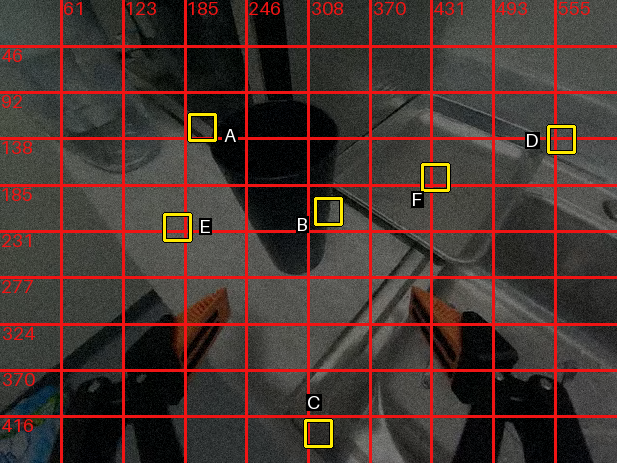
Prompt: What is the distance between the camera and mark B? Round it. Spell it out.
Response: Twenty-one centimetres.

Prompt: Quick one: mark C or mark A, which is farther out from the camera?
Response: Mark A.

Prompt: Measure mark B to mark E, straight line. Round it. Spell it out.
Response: Twenty-four centimetres.

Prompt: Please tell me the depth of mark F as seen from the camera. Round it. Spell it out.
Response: Thirty-seven centimetres.

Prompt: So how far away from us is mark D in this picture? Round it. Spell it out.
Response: Thirty-eight centimetres.

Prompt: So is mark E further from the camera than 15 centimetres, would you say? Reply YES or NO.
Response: YES.

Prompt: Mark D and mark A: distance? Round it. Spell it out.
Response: Sixty centimetres.

